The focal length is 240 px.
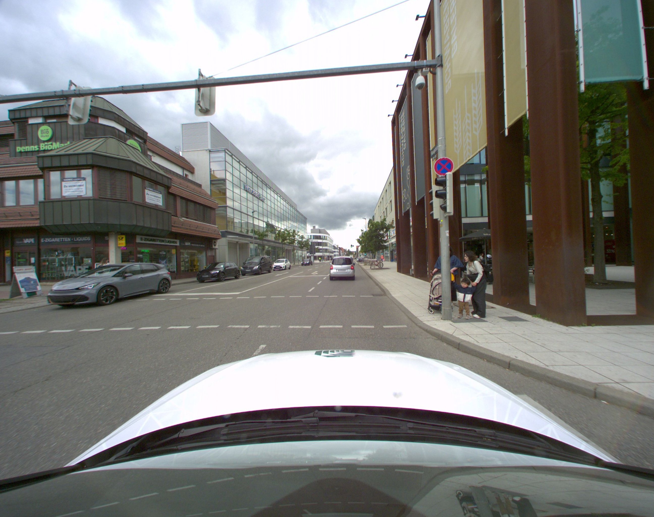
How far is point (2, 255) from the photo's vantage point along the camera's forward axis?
50.9 feet

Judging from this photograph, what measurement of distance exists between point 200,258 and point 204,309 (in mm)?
18781

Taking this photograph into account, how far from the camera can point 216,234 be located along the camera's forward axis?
23954 mm

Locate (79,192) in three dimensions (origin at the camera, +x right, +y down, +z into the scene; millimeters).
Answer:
(-14329, -3618, 13899)

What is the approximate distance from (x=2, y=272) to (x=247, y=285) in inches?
629

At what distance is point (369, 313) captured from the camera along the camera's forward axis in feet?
21.5

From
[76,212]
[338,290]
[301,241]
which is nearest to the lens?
[338,290]

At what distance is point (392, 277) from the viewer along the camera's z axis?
49.7 ft

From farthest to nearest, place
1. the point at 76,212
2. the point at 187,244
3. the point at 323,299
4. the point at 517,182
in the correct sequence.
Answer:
the point at 187,244, the point at 76,212, the point at 323,299, the point at 517,182

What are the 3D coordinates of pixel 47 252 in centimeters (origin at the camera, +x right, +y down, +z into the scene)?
(-2032, -36, 1748)

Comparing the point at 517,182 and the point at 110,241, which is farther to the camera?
the point at 110,241

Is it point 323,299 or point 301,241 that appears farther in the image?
point 301,241

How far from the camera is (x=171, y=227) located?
18.1 metres

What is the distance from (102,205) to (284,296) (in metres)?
12.8

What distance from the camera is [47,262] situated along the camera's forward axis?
57.3 ft

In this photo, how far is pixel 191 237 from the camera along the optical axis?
2199cm

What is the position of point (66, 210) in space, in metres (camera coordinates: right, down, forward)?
(-14.85, -2.59, 13.73)

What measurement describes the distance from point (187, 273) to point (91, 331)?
17209 millimetres

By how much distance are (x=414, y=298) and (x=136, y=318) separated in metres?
8.20

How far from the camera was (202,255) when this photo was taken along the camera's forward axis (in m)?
24.0

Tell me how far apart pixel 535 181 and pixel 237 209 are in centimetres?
3696

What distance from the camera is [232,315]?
6.55 metres

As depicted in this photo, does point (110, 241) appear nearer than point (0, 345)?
No
